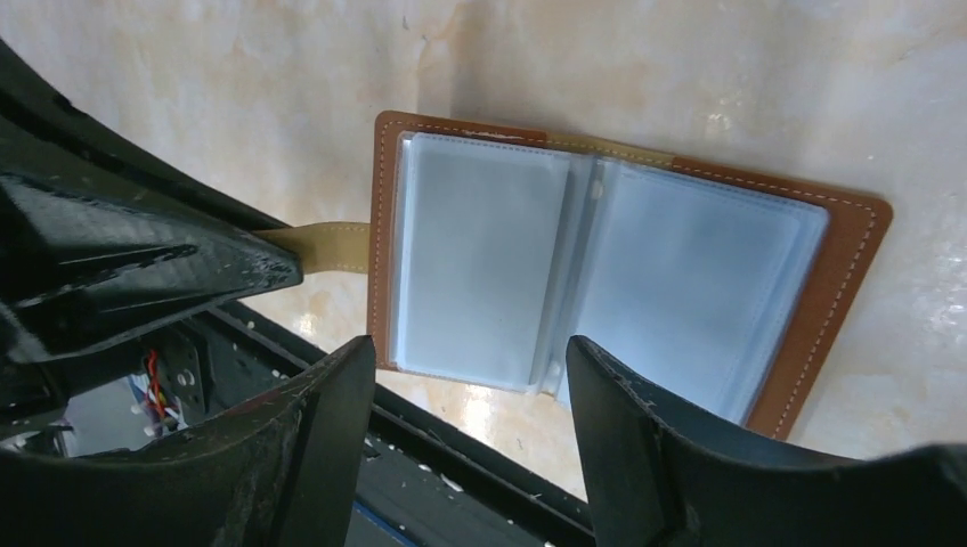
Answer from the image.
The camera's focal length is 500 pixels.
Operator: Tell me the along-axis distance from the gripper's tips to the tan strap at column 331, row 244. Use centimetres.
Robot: around 4.6 centimetres
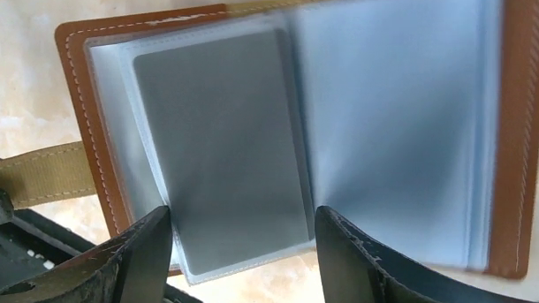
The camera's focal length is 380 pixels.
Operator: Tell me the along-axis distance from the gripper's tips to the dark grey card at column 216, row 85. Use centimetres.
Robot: around 2.3 centimetres
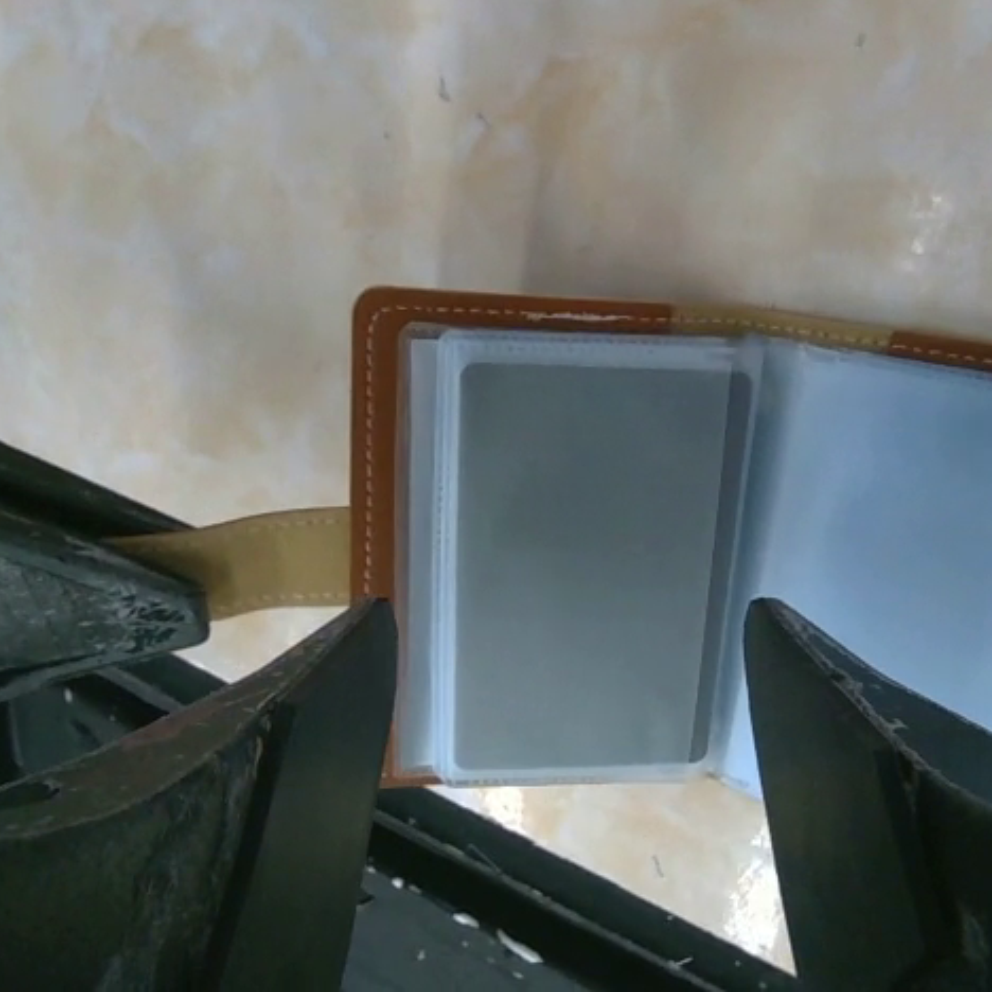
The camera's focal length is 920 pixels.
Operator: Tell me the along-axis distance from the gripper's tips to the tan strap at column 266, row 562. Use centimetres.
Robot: around 1.8 centimetres
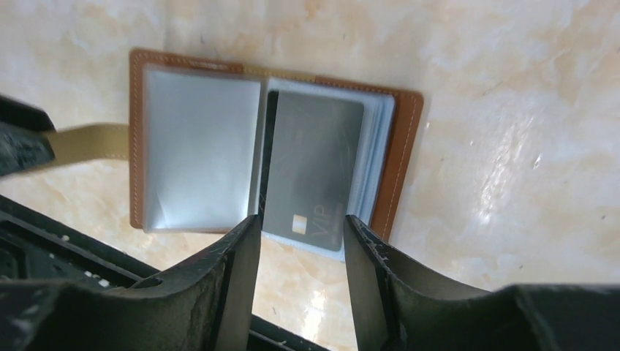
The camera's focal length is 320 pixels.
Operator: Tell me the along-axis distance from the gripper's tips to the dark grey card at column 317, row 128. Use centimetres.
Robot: around 5.0 centimetres
